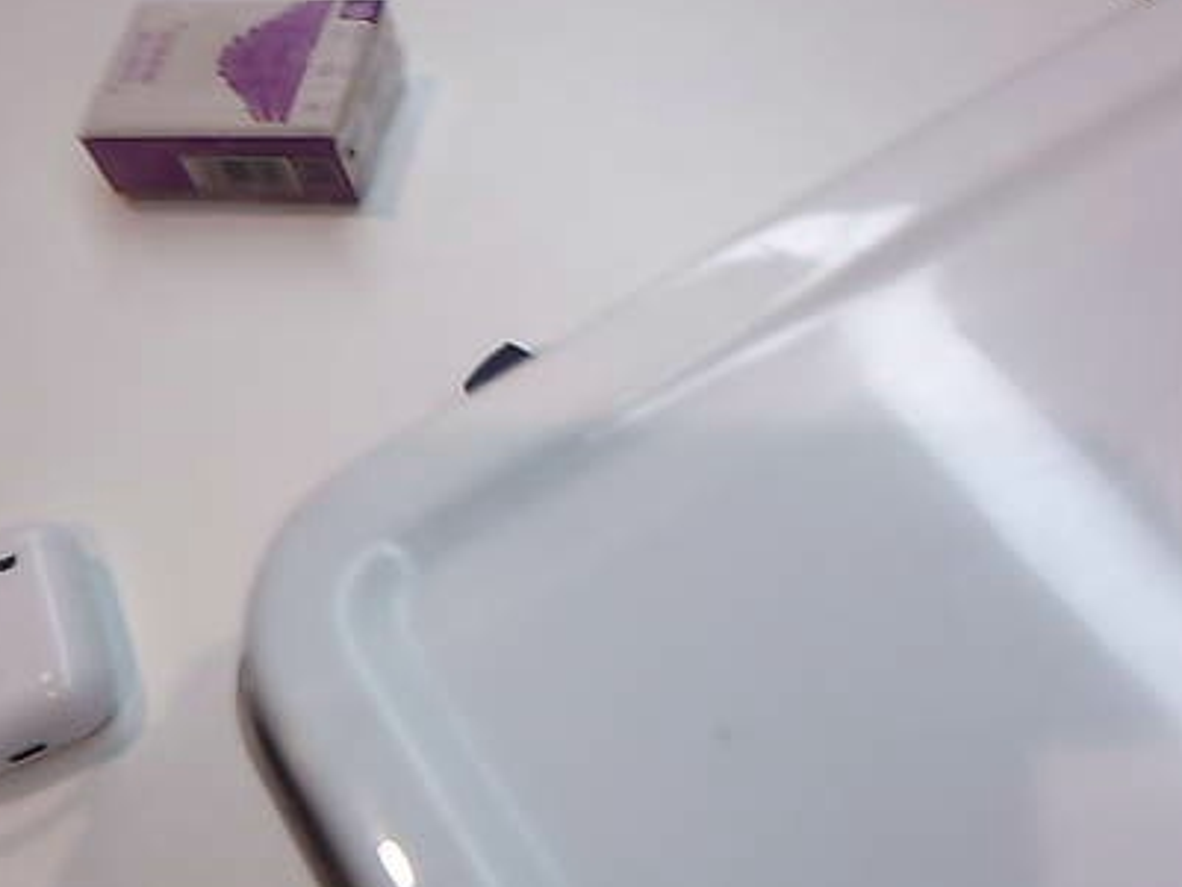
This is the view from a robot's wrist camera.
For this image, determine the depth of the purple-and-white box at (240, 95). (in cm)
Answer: 35.3cm
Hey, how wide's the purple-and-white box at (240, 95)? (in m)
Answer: 0.056m
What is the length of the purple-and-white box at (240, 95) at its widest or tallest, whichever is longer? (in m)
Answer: 0.082m
